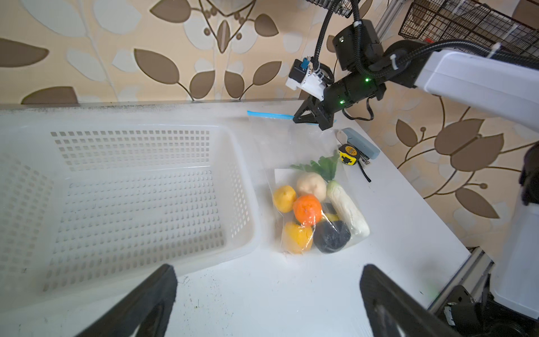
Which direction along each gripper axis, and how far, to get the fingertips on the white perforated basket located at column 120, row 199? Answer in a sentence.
The hand-frame displacement from the fingertips to the white perforated basket located at column 120, row 199 is 27.9 cm to the left, 12.2 cm down and 23.7 cm forward.
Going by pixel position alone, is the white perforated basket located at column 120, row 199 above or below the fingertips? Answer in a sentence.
The white perforated basket located at column 120, row 199 appears above the fingertips in the camera image.
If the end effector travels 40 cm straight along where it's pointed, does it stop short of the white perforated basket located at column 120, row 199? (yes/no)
No.
